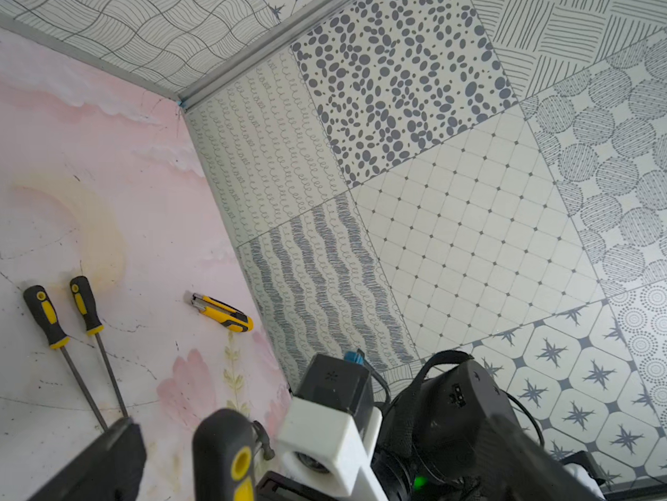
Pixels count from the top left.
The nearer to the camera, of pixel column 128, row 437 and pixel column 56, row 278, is pixel column 128, row 437.
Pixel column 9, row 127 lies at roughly 37.6 centimeters from the camera.
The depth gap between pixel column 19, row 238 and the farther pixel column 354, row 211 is 39.7 centimeters.
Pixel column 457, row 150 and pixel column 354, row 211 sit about 22.4 centimeters from each other.
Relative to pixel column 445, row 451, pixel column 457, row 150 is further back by 44.9 centimeters.
